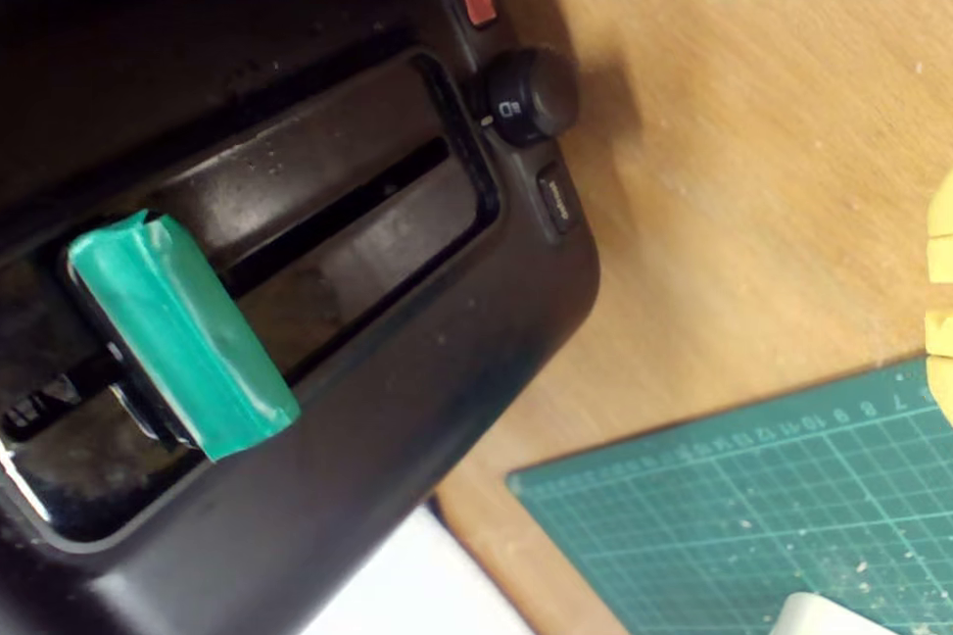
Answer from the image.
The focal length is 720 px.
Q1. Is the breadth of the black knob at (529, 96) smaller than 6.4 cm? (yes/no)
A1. Yes.

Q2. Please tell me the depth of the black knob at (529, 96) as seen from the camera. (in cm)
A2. 27.3 cm.

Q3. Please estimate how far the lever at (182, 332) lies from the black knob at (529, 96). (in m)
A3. 0.157 m.

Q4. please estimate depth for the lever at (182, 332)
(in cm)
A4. 16.6 cm.

